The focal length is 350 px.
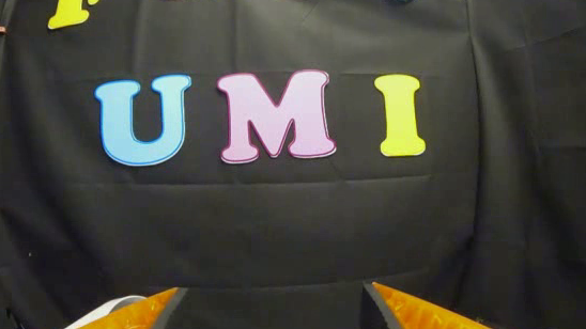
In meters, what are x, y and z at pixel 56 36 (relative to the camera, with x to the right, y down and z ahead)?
(-0.909, -0.551, 1.035)

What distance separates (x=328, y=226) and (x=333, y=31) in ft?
2.572

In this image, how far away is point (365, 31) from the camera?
119.2 centimetres

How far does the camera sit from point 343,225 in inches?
43.42

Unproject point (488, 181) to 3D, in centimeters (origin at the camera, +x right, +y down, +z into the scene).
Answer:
(72.1, 8.0, 115.3)

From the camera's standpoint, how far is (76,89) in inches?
40.68

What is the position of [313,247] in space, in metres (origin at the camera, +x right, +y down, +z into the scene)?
(0.068, 0.303, 1.087)

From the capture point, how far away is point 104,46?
3.479ft

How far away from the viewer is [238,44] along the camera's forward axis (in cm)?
113.1

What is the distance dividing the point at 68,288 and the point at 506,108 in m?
1.739

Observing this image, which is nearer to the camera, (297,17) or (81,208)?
(81,208)

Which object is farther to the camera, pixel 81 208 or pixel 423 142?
pixel 423 142

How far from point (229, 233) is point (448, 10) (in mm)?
1313

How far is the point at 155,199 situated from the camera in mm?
1034

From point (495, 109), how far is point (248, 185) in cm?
94.4

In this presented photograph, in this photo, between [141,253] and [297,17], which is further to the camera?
[297,17]

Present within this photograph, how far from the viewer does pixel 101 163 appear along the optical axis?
1.021 metres

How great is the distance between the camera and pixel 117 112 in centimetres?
104.5

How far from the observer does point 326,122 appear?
3.705 ft

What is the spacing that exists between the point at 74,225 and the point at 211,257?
48.4cm

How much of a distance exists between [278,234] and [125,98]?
715mm
